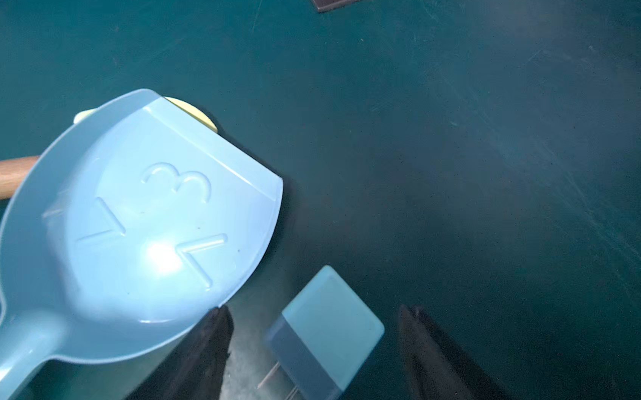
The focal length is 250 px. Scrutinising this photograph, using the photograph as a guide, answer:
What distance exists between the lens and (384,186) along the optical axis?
182 mm

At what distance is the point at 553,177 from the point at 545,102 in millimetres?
63

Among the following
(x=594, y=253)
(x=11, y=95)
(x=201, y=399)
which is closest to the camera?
(x=201, y=399)

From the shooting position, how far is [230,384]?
141mm

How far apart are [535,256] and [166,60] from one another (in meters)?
0.317

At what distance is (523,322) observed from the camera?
0.514 ft

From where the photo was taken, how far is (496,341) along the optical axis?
0.501ft

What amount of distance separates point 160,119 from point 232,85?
6.3 cm

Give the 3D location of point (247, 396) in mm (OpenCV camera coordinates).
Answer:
(-40, 98, 140)

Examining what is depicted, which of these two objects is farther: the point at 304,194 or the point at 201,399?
the point at 304,194

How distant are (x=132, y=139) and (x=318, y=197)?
145 mm

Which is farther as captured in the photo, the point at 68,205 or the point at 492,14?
the point at 492,14

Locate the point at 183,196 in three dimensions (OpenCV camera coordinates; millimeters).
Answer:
(-93, -3, 168)

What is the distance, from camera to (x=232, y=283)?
0.149 m

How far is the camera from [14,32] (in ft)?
0.745

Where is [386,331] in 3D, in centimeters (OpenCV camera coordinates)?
(3.7, 7.0, 15.3)

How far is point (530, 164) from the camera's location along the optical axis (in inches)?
7.45

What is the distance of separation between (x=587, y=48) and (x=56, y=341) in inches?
16.60

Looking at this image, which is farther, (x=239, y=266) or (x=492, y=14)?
(x=492, y=14)

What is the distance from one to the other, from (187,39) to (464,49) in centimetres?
25.2

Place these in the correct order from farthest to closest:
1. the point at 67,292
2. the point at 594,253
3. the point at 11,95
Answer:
the point at 11,95, the point at 594,253, the point at 67,292

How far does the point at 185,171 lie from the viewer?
0.174 metres

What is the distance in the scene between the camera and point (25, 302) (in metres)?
0.128
